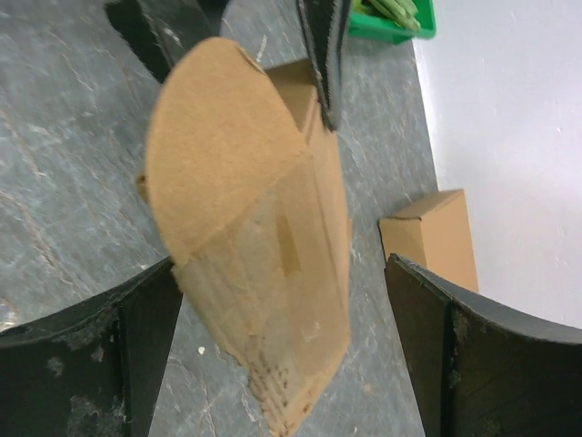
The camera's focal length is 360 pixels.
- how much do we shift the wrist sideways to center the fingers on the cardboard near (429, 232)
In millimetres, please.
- right 213 mm
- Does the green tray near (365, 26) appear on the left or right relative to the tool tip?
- right
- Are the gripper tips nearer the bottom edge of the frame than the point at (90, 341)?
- no
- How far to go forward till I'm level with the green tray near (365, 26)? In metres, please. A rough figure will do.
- 0.38 m
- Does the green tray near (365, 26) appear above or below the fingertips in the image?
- above
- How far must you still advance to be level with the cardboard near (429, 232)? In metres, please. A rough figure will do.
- 0.24 m
